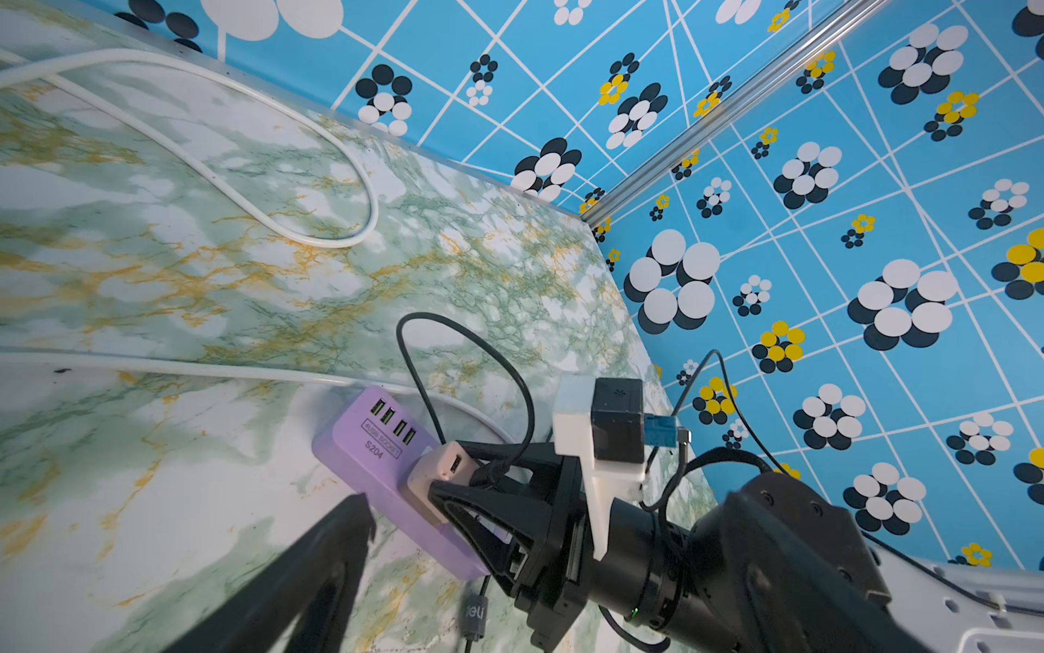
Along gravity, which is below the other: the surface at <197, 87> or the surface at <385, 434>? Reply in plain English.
It's the surface at <197, 87>.
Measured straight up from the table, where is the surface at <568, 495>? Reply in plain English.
It's 13.6 cm up.
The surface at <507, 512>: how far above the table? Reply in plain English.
Its height is 10.9 cm.
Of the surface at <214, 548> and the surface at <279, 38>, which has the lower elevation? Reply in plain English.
The surface at <214, 548> is lower.
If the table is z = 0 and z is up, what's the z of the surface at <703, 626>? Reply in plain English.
It's 17.0 cm up.
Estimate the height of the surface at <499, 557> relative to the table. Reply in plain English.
It's 7.8 cm up.
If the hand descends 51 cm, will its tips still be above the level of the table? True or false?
False.
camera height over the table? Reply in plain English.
It's 28.5 cm up.
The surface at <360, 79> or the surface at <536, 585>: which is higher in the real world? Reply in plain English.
The surface at <536, 585> is higher.
